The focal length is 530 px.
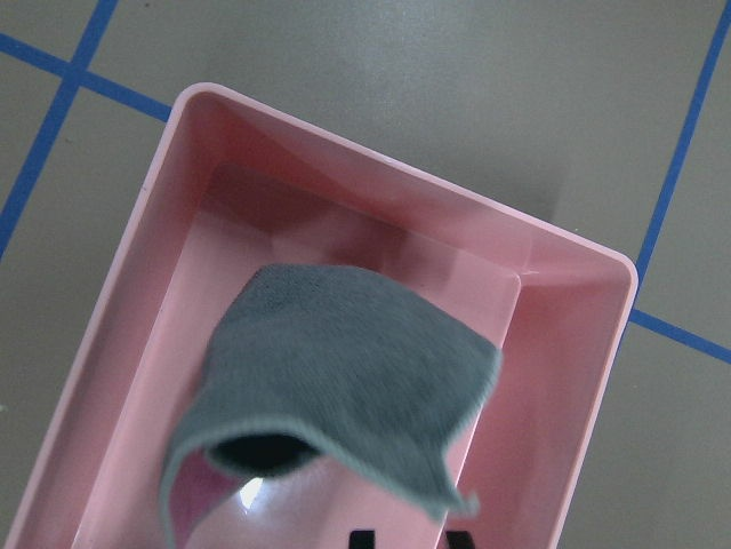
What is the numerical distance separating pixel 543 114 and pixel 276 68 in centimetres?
18.9

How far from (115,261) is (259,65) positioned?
17.6 centimetres

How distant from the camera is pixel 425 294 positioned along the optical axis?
358mm

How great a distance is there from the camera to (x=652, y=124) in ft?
1.30

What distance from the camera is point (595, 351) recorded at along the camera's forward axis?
285 mm

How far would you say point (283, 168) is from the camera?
0.31 meters

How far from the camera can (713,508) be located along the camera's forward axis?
40.9cm

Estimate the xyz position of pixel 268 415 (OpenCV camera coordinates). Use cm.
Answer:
(-3.9, 5.7, 20.9)

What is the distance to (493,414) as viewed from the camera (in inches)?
14.06

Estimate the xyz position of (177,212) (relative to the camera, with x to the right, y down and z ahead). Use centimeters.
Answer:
(-10.1, -3.2, 28.3)

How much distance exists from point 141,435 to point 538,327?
257mm

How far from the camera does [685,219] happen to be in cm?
40.4

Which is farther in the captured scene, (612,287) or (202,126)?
(612,287)

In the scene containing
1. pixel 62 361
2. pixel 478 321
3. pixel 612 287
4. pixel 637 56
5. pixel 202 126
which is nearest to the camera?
pixel 202 126

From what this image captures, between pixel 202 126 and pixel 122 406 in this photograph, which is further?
pixel 122 406

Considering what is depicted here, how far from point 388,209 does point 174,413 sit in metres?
0.18

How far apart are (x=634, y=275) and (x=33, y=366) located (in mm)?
343

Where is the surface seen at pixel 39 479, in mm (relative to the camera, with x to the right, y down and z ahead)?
(-133, 84, 214)

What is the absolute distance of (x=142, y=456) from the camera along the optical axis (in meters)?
0.32

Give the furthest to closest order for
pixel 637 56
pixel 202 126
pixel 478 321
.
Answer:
1. pixel 637 56
2. pixel 478 321
3. pixel 202 126

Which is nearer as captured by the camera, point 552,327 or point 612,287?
point 612,287

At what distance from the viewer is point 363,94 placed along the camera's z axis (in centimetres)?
35.2

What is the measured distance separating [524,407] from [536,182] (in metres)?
0.16
